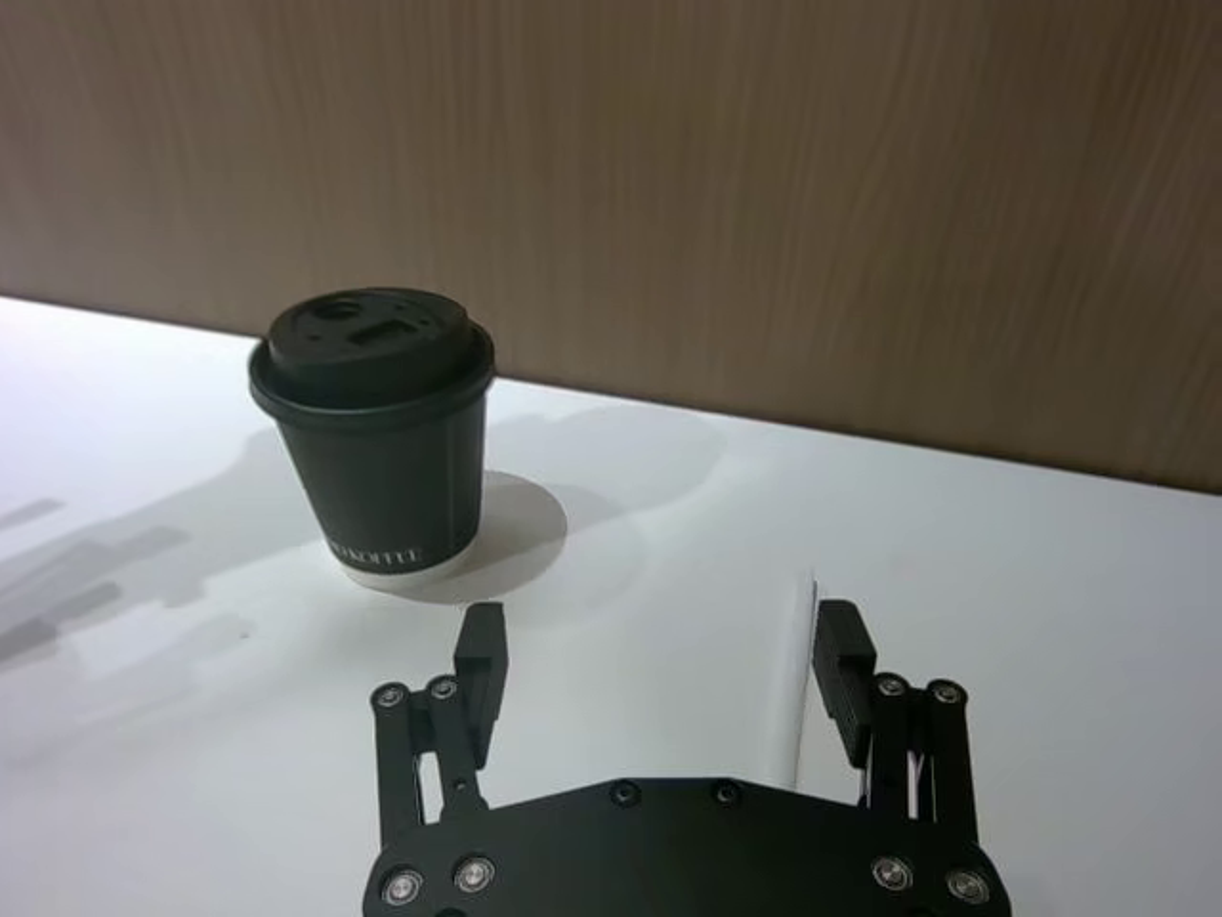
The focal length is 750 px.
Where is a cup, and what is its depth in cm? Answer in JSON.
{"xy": [371, 377], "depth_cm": 25.0}
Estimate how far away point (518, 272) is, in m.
0.429
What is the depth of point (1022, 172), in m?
0.332
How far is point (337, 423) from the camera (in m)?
0.249
